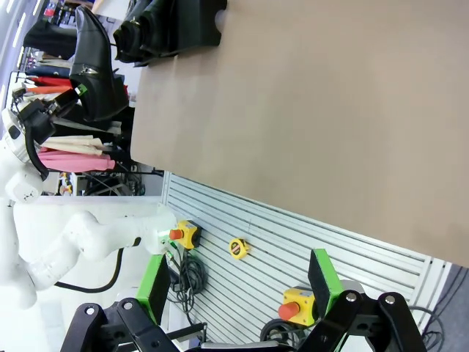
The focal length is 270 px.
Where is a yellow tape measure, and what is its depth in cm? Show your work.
Position in the image: (238, 246)
Opposite edges: (233, 239), (243, 257)
Size in pixels = √((243 - 233)² + (257 - 239)²) = 21 px
Real size ≈ 6.1 cm
Distance = focal length · real size / size in pixels = 270 · 6.1 / 21 = 78.4 cm
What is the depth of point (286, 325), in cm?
62.2
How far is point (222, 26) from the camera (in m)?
0.64
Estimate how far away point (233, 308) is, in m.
0.81
